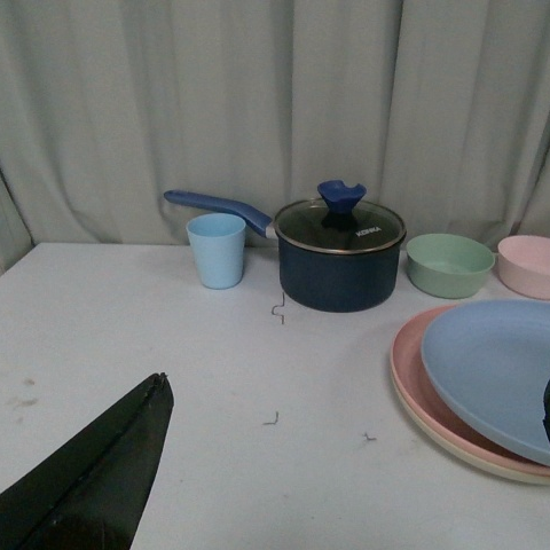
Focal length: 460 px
how far left or right do the fingers have to go to be in line with the blue plate at (492, 354)
Report lengths in inches. A rough figure will do. Reply in plain English. About 7 inches right, I think.
In this wrist-cam shot, should you move up or down to point straight at the pink plate at (423, 403)? Reply in plain English. Direction: down.
How much reach is still needed along the approach axis to get level with the pink plate at (423, 403) (inches)? A rough figure will do. Reply in plain English. 9 inches.
